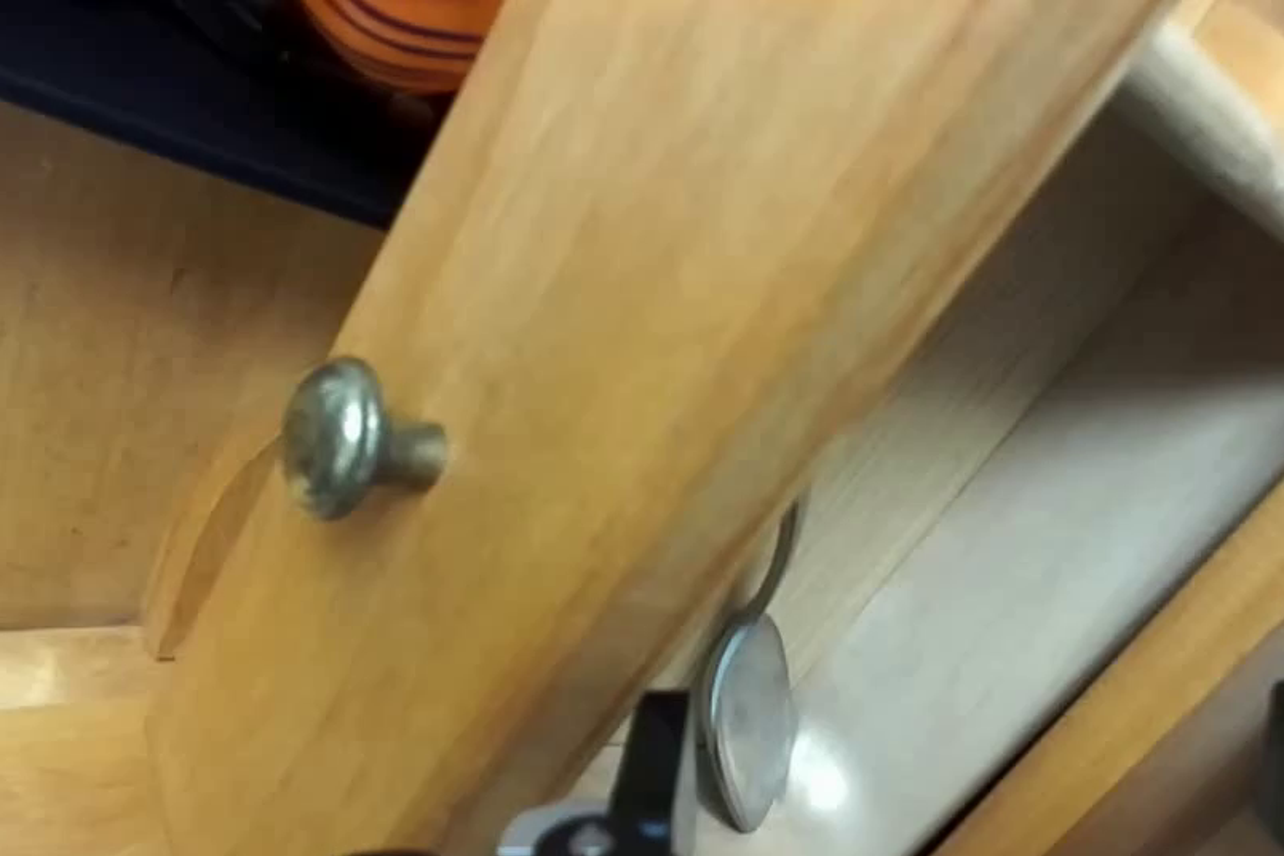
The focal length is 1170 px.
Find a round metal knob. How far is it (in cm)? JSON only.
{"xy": [352, 449], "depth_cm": 14.3}
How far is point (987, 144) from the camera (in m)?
0.11
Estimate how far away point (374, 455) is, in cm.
14.5
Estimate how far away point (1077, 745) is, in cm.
24.0
